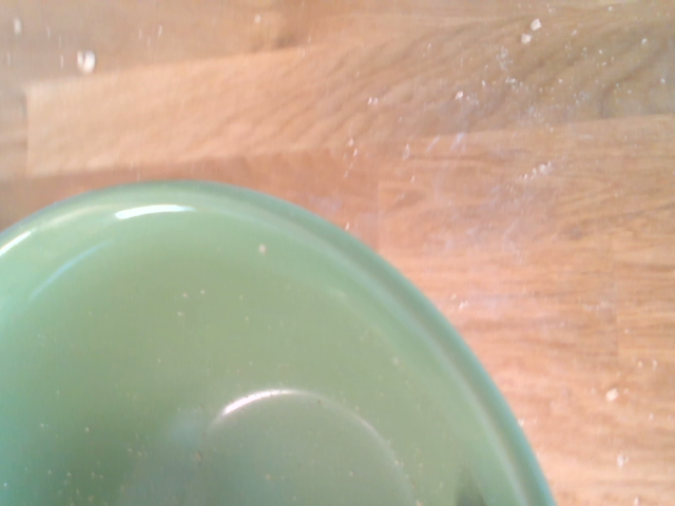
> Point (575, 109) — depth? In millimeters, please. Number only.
275
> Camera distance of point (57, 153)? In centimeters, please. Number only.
34.4
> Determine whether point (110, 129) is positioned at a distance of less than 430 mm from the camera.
yes
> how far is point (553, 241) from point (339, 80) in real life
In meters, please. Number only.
0.124
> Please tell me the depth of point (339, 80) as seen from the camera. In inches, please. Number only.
12.1
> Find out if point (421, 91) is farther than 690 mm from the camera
no
